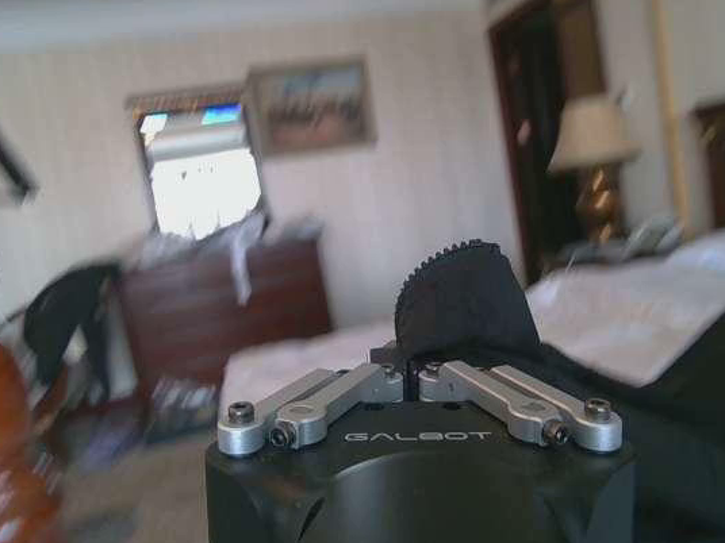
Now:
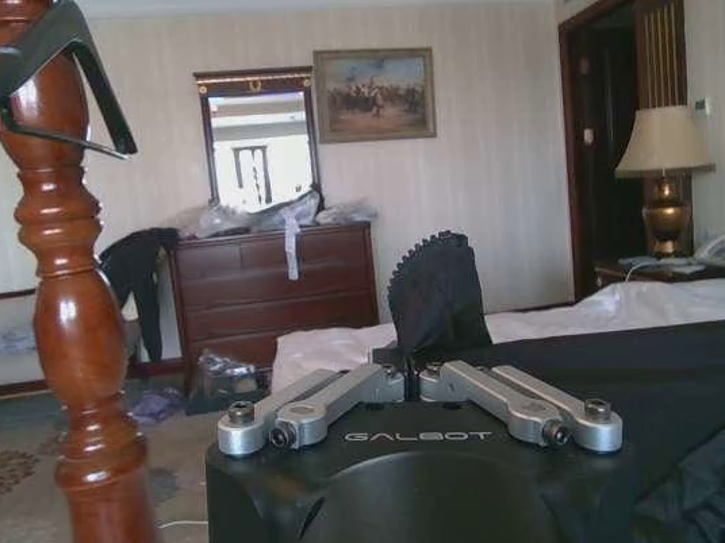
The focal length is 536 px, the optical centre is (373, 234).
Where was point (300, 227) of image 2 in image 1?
[248, 247]
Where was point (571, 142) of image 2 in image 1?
[509, 140]
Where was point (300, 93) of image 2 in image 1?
[238, 112]
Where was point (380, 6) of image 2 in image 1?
[310, 20]
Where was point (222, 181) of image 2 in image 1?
[163, 208]
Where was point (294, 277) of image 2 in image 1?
[243, 298]
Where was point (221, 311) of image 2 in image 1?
[172, 339]
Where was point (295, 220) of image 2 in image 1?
[242, 241]
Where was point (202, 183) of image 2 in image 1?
[141, 210]
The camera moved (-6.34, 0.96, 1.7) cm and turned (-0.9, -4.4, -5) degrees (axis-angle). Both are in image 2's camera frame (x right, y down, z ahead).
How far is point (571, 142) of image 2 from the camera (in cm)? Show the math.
Same point in image 1: (509, 140)
Lens distortion: small
Without the rotation = (509, 140) rotated by (0.9, 4.4, 5) degrees = (563, 143)
Shift in x = 563 - 571 = -8 px, too small to triangulate
Depth by eye: about 379.7 cm
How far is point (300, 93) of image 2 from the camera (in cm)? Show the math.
Same point in image 1: (238, 112)
Lens distortion: small
Without the rotation = (238, 112) rotated by (0.9, 4.4, 5) degrees = (292, 96)
Shift in x = 292 - 300 = -8 px, too small to triangulate
Depth by eye: about 348.5 cm
